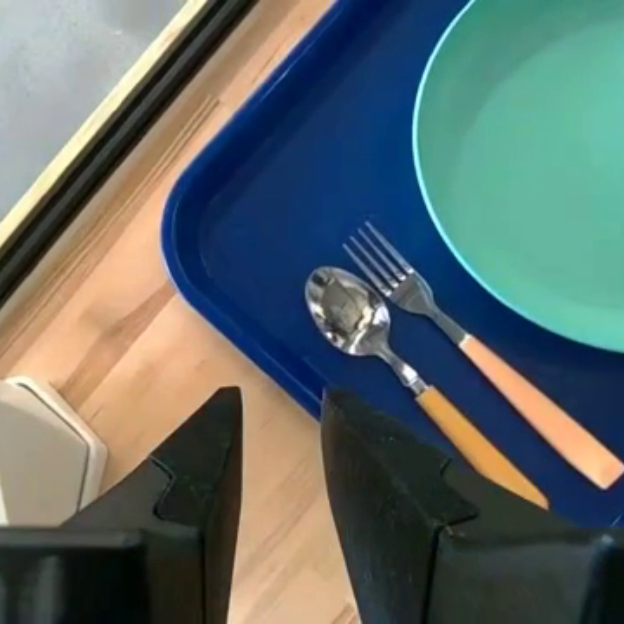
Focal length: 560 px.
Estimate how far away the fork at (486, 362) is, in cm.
32.3
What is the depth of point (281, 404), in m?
0.36
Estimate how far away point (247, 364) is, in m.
0.37
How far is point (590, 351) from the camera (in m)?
0.33
